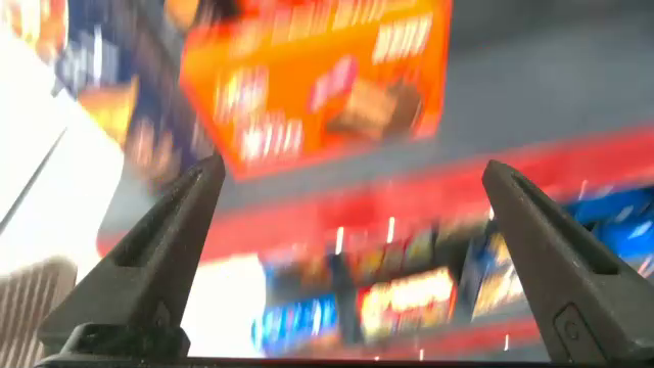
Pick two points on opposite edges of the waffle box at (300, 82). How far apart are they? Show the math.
Real span ~ 17.0 cm
Opposite edges: (197, 107), (445, 49)
Span in the image = sqrt((445 - 197)**2 + (107 - 49)**2) = 255 px
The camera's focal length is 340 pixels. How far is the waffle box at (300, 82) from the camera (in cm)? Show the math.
Distance = focal length * real span / span in the image = 340 * 17.0 / 255 = 22.7 cm
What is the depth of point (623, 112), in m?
0.24
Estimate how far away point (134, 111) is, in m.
0.22
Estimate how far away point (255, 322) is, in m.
0.53
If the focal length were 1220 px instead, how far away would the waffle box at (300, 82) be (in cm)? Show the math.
Distance = focal length * real span / span in the image = 1220 * 17.0 / 255 = 81.3 cm
